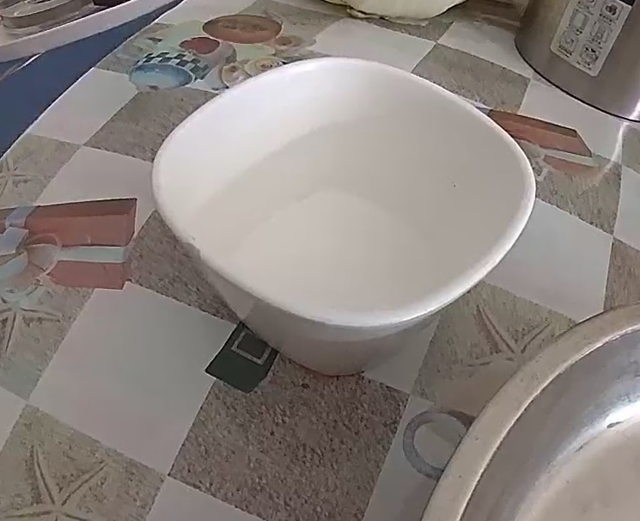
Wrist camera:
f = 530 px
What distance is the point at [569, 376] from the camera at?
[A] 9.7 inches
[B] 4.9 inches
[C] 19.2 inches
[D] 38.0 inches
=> B
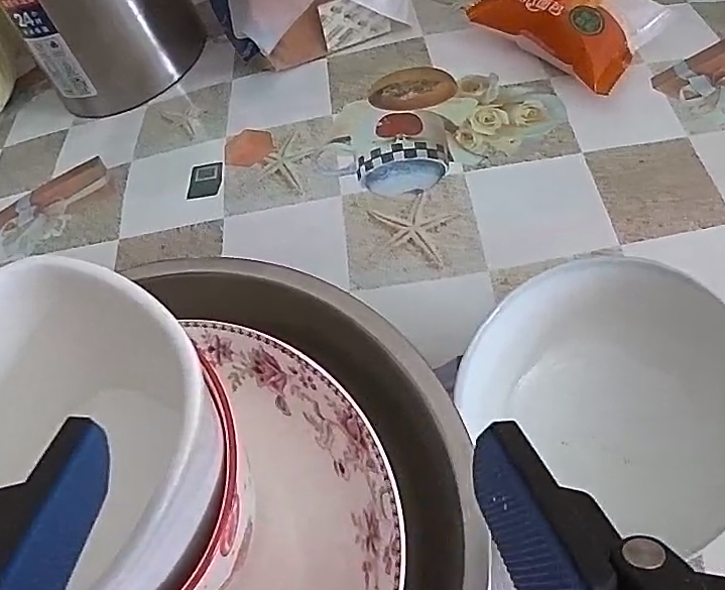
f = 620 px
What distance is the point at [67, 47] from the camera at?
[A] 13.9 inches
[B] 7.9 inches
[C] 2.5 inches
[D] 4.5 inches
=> A
